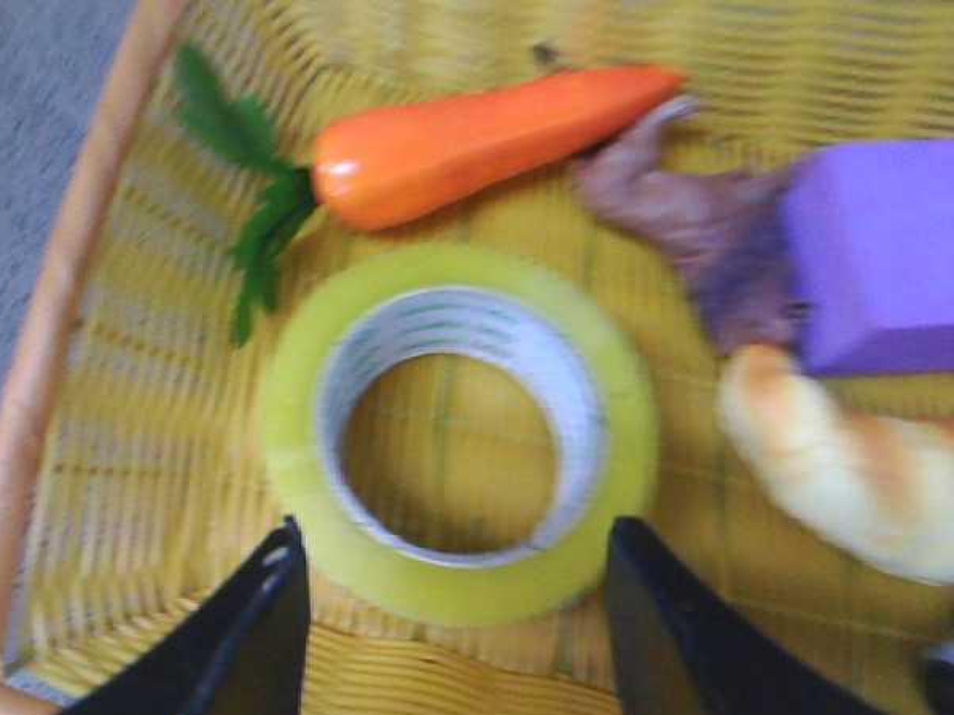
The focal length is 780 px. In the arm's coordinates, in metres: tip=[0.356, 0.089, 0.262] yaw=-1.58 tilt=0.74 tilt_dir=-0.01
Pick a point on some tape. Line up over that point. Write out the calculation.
Tape: pixel (414, 301)
Spot straight below the gripper: (453, 620)
Error right in the image ≈ -0.009 m
Error up in the image ≈ 0.092 m
Image right, in the arm's axes = (cos(yaw), sin(yaw)) = (cos(-1.58), sin(-1.58)) = (-0.009, -1.000)
Image up, in the arm's axes = (-sin(yaw), cos(yaw)) = (1.000, -0.009)
Move = error right * image right + error up * image up = -0.009 * (-0.009, -1.000) + 0.092 * (1.000, -0.009) = (0.092, 0.008) m
New position = tip + move = (0.356, 0.089) + (0.092, 0.008) = (0.448, 0.097) m
Length of the move = sqrt(0.092^2 + 0.008^2) = 0.092 m
Lined up before moving (within 0.02 m)? 0.092 >= 0.02, so no
